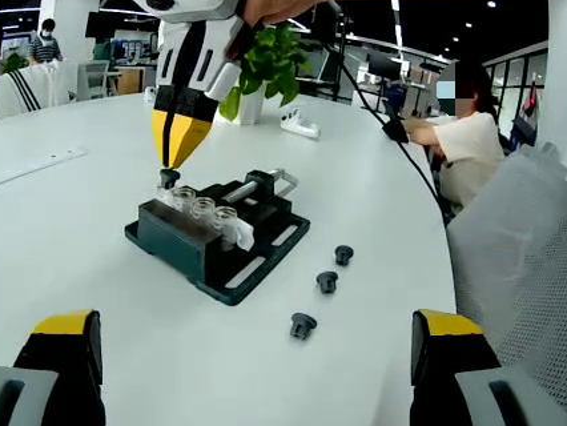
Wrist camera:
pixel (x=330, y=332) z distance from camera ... 193 mm.
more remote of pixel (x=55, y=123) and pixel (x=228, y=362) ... Pixel (x=55, y=123).
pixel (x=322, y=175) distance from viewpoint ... 478 mm.
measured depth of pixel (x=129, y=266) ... 206 mm.
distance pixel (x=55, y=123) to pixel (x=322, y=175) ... 683 mm.
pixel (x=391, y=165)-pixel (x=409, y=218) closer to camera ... Pixel (x=409, y=218).
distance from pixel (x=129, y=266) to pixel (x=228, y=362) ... 118 mm.
